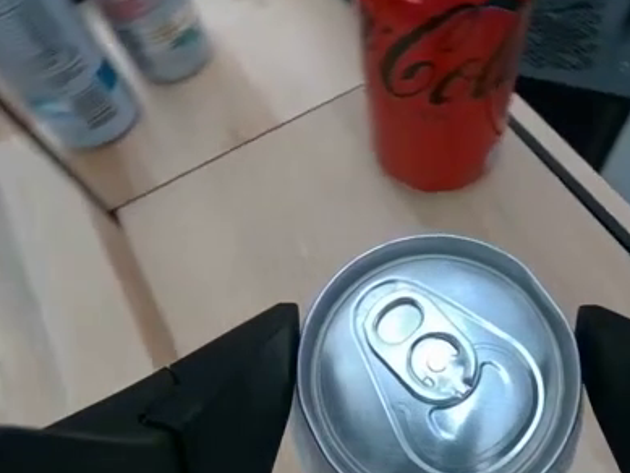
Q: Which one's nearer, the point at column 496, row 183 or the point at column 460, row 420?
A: point at column 460, row 420
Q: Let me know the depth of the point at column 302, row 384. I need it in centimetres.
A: 10.4
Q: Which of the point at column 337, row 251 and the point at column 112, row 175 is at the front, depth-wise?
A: point at column 337, row 251
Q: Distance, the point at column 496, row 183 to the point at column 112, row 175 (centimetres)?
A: 23.9
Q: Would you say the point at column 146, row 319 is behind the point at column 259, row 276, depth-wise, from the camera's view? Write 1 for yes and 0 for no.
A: 1
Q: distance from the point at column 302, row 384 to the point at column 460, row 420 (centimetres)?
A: 3.1
